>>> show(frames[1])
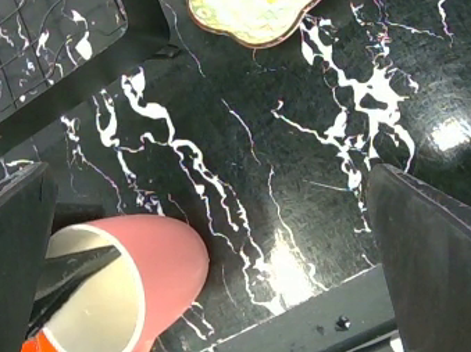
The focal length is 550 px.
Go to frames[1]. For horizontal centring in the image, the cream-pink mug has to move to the right.
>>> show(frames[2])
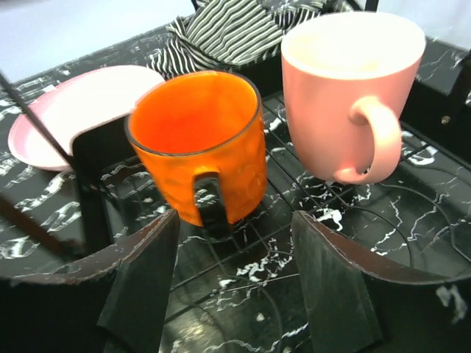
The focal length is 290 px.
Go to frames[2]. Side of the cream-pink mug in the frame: right.
